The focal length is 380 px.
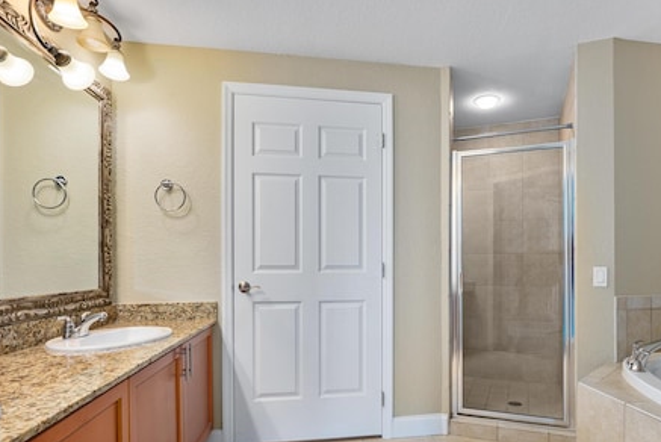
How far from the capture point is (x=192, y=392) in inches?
76.7

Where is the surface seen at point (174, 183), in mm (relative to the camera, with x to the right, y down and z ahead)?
(-867, -196, 2382)

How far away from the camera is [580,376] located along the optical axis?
193cm

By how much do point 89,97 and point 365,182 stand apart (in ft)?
4.86

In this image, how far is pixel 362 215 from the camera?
2394 mm

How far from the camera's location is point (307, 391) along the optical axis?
89.8 inches

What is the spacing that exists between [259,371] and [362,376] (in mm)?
622

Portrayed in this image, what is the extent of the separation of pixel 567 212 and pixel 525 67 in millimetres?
1007

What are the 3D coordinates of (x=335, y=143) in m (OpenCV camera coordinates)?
(0.05, -0.47, 2.43)

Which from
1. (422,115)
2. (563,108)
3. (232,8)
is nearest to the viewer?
(232,8)

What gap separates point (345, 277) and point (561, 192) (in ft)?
4.72

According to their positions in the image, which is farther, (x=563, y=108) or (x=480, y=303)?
(x=563, y=108)

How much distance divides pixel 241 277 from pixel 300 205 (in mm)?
555

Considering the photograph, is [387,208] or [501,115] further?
[501,115]

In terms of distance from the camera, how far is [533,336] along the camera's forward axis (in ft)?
7.66

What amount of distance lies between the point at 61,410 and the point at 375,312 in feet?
5.46

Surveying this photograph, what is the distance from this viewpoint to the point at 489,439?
2.13 meters

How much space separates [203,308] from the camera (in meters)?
2.31

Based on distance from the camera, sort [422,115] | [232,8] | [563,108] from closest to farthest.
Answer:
[232,8]
[422,115]
[563,108]

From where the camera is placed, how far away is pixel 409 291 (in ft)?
7.77

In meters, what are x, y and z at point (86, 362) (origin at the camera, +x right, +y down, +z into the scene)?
(-0.82, 0.49, 1.39)

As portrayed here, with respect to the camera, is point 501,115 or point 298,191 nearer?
point 298,191

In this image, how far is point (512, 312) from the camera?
7.96 ft
